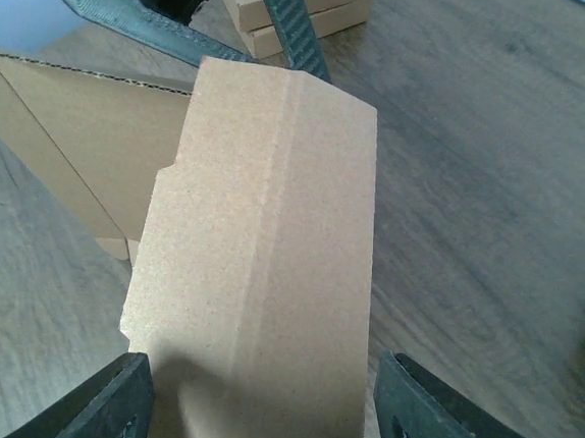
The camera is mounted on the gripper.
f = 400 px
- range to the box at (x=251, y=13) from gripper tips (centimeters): 39
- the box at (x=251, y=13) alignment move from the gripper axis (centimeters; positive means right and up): (-1, 10)
